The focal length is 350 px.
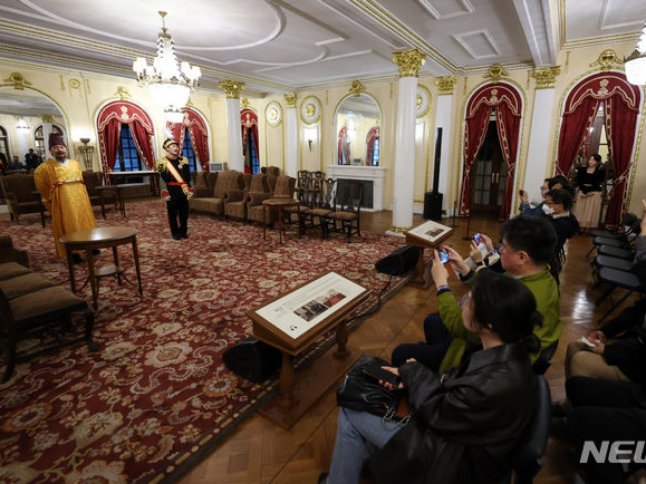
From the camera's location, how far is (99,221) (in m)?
8.37

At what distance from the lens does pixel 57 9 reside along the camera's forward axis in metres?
5.53

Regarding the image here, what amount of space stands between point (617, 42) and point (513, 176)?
2951mm

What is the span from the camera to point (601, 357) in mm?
1855

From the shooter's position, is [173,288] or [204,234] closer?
[173,288]

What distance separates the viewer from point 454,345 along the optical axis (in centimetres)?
159

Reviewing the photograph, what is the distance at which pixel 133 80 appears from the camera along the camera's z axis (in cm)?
1095

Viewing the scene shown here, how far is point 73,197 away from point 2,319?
8.59 feet

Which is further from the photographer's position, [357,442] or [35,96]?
[35,96]

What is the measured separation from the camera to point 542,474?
171 cm

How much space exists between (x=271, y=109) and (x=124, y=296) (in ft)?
30.7

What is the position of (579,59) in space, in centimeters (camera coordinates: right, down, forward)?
(509, -361, 656)

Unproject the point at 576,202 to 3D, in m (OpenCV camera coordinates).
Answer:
(5.25, -0.82, 6.87)

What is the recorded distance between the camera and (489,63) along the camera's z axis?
738cm

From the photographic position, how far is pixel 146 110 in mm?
11657

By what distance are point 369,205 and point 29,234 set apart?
7.59 meters

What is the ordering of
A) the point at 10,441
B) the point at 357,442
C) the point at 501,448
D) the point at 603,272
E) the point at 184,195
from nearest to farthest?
1. the point at 501,448
2. the point at 357,442
3. the point at 10,441
4. the point at 603,272
5. the point at 184,195

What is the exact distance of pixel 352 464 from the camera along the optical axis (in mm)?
1485

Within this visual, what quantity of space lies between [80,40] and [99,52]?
0.49 meters

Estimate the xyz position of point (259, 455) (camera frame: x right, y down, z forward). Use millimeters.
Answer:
(-337, 1155, 1912)

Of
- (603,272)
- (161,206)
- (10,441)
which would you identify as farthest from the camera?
(161,206)

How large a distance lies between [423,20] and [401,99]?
4.30ft

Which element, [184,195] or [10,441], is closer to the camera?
[10,441]
